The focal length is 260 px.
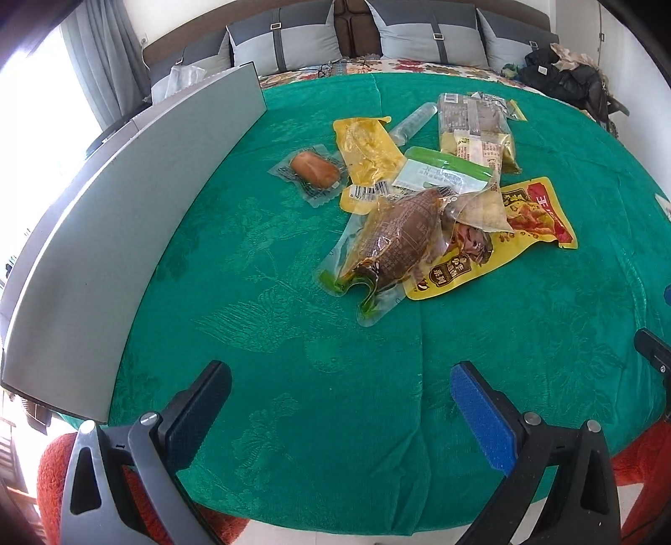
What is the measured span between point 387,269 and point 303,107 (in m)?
0.350

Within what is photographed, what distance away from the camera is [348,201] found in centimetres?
17.4

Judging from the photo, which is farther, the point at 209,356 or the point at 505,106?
the point at 505,106

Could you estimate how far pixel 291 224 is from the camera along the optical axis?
0.186 metres

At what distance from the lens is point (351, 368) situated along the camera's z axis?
0.414ft

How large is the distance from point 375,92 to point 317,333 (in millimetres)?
413

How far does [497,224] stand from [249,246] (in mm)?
168

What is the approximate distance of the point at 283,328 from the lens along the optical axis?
0.469 ft

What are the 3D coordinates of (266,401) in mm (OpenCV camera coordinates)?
(-37, 59, 122)

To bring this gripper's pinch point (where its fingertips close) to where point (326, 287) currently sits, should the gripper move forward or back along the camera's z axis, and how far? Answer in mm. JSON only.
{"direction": "forward", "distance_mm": 23}

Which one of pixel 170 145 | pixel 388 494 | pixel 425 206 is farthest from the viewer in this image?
pixel 170 145

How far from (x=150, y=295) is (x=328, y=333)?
157 mm

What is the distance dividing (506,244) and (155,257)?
27.9cm

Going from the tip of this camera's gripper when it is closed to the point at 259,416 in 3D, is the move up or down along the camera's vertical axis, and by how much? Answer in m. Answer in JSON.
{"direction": "down", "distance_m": 0.032}

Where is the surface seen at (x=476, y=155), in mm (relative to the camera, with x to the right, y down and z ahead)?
(102, -98, 154)

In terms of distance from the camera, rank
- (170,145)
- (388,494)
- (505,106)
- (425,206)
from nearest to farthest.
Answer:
(388,494) < (425,206) < (170,145) < (505,106)

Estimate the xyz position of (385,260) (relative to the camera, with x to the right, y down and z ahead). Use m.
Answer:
(0.025, -0.015, 0.134)

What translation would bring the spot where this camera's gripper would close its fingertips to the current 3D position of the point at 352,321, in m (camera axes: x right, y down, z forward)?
(0.008, -0.017, 0.009)

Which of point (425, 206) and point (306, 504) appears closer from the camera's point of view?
point (306, 504)

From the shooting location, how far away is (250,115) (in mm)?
308

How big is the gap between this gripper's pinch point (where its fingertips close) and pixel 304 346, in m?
0.019

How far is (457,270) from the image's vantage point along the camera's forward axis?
5.50 inches

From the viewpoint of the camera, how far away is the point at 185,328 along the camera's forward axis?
0.153 m

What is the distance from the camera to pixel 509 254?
0.466ft

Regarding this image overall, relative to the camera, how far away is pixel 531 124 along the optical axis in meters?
0.259

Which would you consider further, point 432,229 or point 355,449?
point 432,229

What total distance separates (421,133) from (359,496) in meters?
0.320
